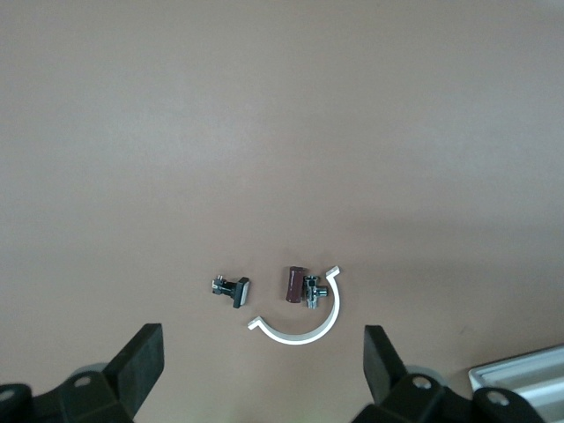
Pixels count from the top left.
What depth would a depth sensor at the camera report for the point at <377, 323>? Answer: The z-distance from the camera to the point at <377, 323> is 642 mm.
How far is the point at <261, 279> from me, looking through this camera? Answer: The camera depth at the point at <261, 279> is 638 mm.
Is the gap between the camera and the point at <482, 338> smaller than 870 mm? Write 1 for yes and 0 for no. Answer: 1
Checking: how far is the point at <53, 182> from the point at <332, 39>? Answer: The Euclidean distance from the point at <53, 182> to the point at <332, 39> measures 566 mm.
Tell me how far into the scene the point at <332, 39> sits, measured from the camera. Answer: The point at <332, 39> sits 580 mm from the camera.
